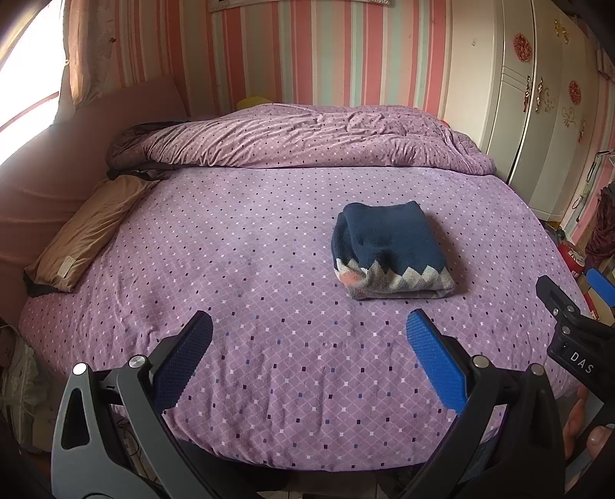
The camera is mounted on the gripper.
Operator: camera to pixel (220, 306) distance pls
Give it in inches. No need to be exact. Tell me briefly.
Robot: The distance from the camera to pixel (220, 306) is 19 in.
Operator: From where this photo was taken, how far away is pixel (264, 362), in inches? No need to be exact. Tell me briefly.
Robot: The range from the camera to pixel (264, 362) is 16 in.
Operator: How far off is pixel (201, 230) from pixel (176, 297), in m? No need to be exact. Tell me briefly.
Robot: The estimated distance from pixel (201, 230) to pixel (176, 297) is 0.25 m.
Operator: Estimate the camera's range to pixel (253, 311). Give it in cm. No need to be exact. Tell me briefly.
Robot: Relative to the camera, pixel (253, 311) sits at a depth of 47 cm.
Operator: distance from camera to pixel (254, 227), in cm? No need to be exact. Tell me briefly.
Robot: The range from the camera to pixel (254, 227) is 69 cm.
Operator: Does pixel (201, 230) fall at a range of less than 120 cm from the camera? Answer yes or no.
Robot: yes
